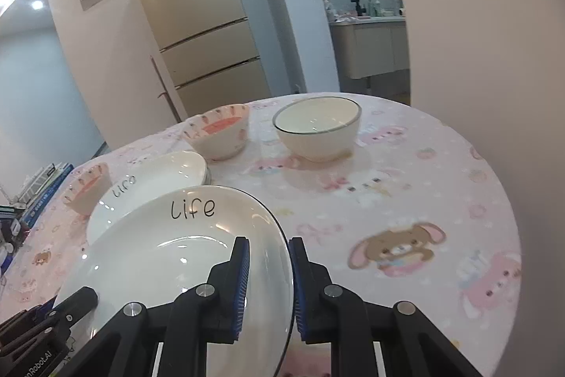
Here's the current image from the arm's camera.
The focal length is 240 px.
width of the bowl at pixel [218, 133] (centimeters): 9
lens-to-white plate at pixel [183, 169] distance (centimeters): 35
